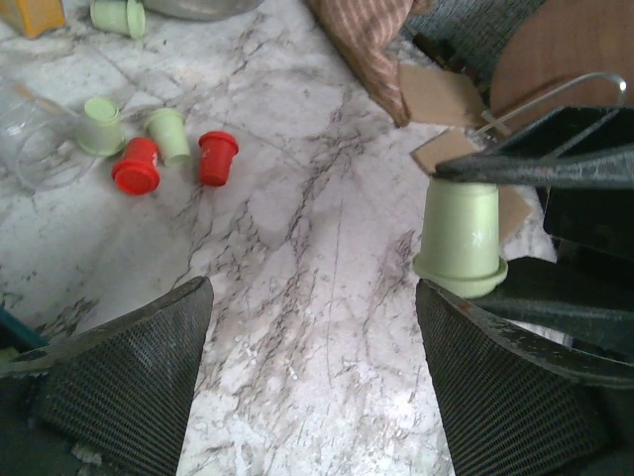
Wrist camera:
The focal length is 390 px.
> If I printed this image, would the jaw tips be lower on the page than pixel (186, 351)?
no
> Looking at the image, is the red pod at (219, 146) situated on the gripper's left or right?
left
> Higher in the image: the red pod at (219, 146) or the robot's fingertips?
the red pod at (219, 146)
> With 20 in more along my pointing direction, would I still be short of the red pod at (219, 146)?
no
